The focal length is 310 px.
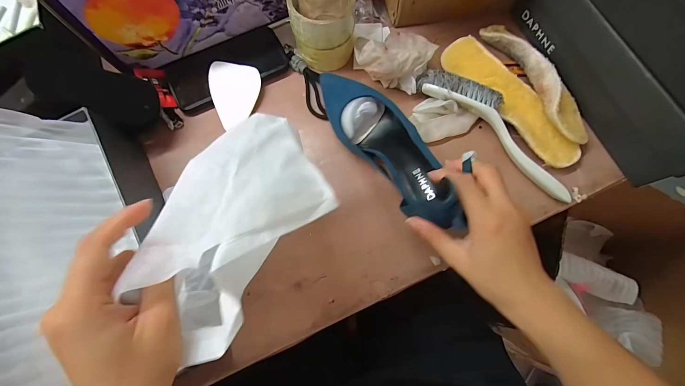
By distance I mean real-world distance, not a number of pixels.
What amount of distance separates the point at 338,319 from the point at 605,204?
0.983 meters

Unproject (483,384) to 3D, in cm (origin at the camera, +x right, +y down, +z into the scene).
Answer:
(17.9, 24.4, 39.6)

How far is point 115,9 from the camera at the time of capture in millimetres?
344

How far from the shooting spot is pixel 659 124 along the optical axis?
337mm

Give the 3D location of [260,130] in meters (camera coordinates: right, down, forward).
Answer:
(-0.058, -0.044, 0.215)

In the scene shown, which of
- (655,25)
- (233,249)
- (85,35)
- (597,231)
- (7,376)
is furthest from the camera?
(597,231)

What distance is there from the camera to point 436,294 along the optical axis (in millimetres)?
449

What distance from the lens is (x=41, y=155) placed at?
11.69 inches

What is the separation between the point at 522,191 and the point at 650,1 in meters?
0.220

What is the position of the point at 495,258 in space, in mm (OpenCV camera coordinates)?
(123, 52, 250)

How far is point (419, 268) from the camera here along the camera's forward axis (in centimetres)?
36.3

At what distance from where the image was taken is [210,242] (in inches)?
7.41

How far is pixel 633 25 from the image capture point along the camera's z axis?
325 millimetres

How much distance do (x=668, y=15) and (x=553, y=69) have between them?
0.104 meters

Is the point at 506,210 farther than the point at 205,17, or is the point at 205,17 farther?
the point at 205,17

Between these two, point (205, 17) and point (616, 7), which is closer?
point (616, 7)

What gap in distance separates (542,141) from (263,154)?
0.361 meters

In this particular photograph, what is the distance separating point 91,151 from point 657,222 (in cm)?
117.7

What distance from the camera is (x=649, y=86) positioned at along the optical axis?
0.332m

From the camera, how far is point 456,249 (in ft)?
0.882

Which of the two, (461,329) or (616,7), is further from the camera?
(461,329)

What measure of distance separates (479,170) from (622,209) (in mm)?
919

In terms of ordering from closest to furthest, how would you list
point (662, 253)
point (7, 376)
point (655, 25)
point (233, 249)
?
point (233, 249), point (7, 376), point (655, 25), point (662, 253)
